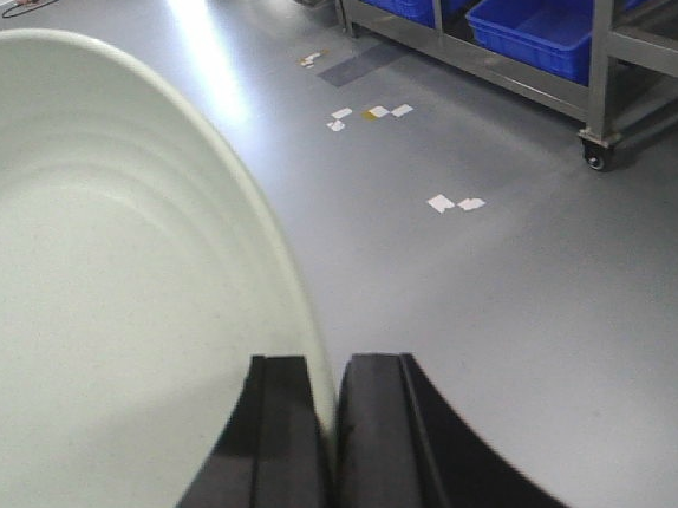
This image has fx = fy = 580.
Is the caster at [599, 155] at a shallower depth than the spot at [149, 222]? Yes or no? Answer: No.
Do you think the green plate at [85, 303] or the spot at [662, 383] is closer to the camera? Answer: green plate at [85, 303]
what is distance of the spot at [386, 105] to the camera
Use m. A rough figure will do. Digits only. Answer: 2.04
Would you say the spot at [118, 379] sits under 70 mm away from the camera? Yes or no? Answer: No.
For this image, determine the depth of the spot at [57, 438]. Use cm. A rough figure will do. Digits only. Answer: 17
